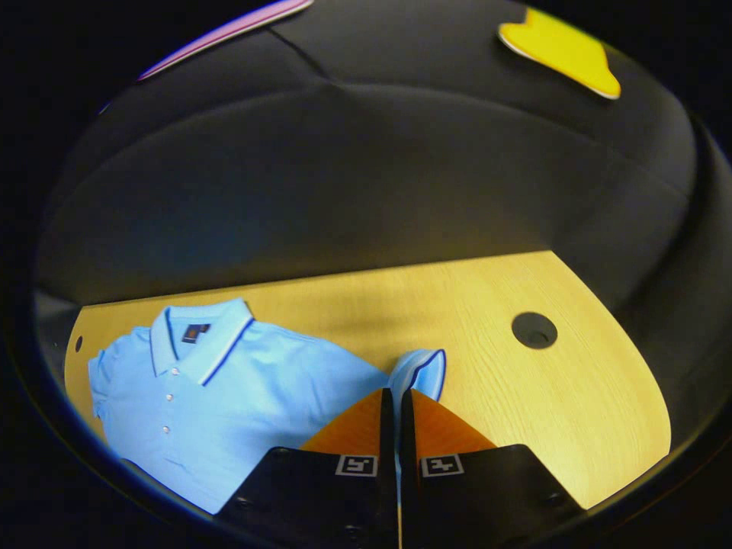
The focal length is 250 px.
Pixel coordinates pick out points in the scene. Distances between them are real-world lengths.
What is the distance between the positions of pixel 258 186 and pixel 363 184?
0.301ft

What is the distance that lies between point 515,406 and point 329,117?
294 mm

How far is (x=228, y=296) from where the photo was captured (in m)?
0.299

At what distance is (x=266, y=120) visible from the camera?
5.22 inches

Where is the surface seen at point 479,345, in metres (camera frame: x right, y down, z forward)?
(0.107, 0.076, 0.203)

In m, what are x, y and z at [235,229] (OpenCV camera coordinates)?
(-0.132, -0.052, 0.216)

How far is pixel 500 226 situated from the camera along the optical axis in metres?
0.258

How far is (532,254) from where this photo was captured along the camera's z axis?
313 mm

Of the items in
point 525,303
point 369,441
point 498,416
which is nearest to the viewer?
point 369,441

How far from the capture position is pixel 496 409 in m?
0.146

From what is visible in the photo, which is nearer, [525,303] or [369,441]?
[369,441]

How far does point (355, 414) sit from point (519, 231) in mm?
301

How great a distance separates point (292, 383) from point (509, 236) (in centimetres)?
31.7

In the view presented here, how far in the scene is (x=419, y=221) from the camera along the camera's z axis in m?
0.242

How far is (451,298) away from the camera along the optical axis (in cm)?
26.0

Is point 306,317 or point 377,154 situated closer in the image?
point 377,154

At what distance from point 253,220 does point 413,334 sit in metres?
0.200

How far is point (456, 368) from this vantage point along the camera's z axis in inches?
7.35

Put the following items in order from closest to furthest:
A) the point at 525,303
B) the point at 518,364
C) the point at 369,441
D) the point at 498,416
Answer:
the point at 369,441 → the point at 498,416 → the point at 518,364 → the point at 525,303

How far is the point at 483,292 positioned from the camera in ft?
0.859

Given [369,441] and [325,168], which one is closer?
[369,441]

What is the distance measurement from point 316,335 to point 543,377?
0.226 metres

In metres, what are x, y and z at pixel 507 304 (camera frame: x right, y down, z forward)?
(0.160, 0.038, 0.241)
